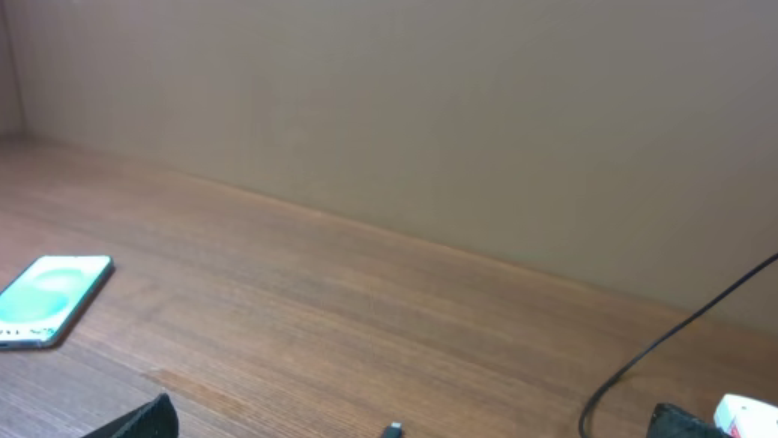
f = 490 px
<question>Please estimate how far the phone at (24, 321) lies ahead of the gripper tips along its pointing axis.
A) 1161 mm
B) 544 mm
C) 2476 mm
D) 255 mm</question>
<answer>D) 255 mm</answer>
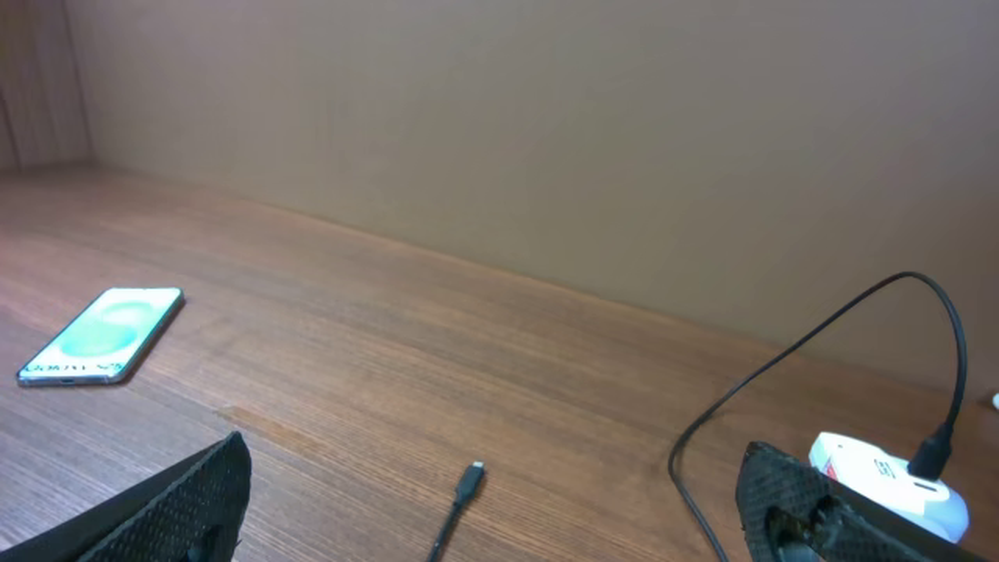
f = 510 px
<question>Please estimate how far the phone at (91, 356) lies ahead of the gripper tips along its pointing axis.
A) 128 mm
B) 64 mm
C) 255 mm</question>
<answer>C) 255 mm</answer>
